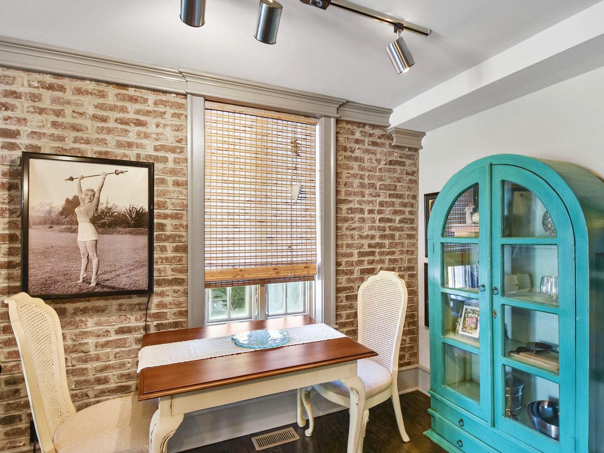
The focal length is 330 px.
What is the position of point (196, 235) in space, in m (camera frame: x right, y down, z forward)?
(-0.75, 0.06, 2.34)

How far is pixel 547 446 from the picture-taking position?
5.75 feet

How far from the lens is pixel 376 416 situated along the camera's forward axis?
266 centimetres

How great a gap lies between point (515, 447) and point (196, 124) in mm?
2839

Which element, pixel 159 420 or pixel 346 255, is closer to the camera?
pixel 159 420

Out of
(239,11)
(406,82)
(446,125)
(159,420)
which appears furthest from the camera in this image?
(446,125)

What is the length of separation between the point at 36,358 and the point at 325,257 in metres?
1.93

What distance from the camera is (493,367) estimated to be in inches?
80.8

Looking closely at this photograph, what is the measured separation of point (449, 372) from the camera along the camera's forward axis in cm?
240

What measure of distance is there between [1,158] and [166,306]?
4.30 ft

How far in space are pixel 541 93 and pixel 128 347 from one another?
3.23m

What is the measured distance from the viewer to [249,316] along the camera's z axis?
2.69 meters

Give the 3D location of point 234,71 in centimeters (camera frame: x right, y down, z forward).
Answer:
(-48, -108, 232)

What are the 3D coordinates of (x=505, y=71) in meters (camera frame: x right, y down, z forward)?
(1.26, -0.96, 2.05)

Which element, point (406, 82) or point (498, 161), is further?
point (406, 82)

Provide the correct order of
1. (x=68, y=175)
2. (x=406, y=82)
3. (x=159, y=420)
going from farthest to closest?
(x=406, y=82) → (x=68, y=175) → (x=159, y=420)

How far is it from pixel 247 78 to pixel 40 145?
1394mm

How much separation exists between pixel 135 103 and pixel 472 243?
246cm

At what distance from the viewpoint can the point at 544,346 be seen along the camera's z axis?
1877 millimetres

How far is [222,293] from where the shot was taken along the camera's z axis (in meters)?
2.62

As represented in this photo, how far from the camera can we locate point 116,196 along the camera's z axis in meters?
2.13

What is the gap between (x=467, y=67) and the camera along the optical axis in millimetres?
2261
